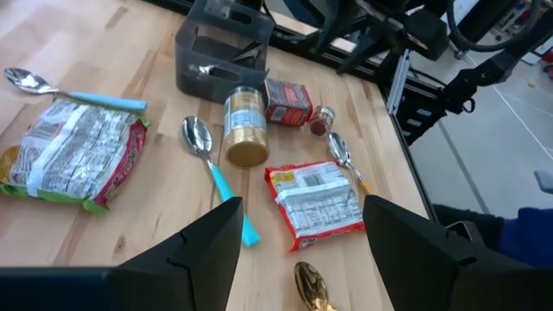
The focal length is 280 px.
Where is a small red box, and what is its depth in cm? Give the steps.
Location: (289, 111)
Opposite edges: (289, 83), (289, 124)
Size in the image = 124 − 83 = 41 px
True size ≈ 7.0 cm
Distance = focal length × true size ÷ size in the image = 280 × 7.0 ÷ 41 = 47.8 cm
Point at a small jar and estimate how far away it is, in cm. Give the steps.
Location: (321, 121)
Opposite edges: (316, 135), (327, 106)
Size in the image = √((327 − 316)² + (135 − 106)²) = 31 px
True size ≈ 5.3 cm
Distance = focal length × true size ÷ size in the image = 280 × 5.3 ÷ 31 = 47.9 cm
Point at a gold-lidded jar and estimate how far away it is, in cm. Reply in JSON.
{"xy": [244, 139], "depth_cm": 34.9}
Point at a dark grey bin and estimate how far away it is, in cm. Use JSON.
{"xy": [213, 37], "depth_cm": 54.9}
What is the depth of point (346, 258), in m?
0.364
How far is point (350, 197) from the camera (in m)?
0.391
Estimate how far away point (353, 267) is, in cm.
36.0
